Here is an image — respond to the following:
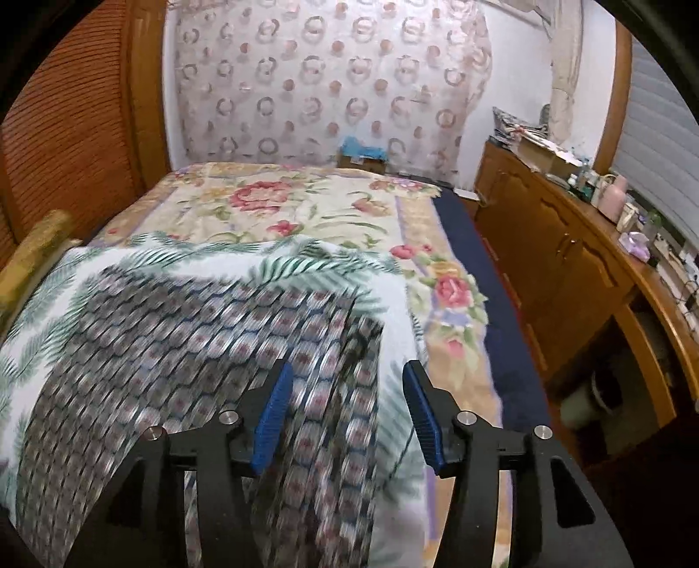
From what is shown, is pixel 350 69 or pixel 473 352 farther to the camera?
pixel 350 69

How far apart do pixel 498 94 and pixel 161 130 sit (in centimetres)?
250.7

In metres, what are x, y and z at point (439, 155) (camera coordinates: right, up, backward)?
(0.651, 1.028, -1.670)

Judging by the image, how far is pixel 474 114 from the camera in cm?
144.7

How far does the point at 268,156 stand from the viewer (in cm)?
172.0

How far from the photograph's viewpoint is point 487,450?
6.2 centimetres

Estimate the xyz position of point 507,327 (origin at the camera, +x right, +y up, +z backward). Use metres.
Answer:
(0.435, -0.076, -0.646)

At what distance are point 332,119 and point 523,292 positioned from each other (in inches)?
63.74

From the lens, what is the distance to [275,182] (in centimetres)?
108.5

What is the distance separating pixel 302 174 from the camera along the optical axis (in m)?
1.162

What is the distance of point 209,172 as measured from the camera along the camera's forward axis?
1.118 m

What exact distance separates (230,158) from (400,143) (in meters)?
1.251

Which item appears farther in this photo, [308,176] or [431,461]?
[308,176]

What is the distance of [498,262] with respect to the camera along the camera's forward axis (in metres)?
1.554

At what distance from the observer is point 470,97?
1331 mm

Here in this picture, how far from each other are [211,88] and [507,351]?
7.390 ft

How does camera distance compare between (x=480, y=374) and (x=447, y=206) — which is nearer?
(x=480, y=374)
